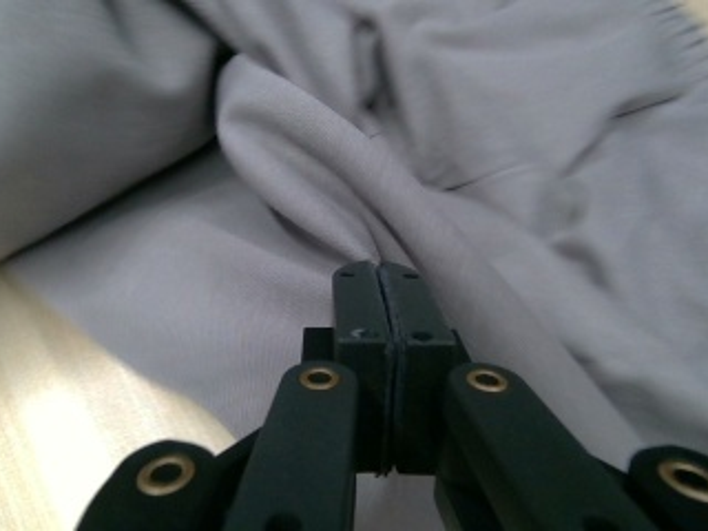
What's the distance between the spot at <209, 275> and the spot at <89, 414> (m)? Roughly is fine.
0.06

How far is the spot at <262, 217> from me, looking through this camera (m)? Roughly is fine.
0.18

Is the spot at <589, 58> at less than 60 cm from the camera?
Yes

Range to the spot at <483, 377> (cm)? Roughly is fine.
7

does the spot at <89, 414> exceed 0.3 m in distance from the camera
No

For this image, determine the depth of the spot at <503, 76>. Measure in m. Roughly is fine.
0.23

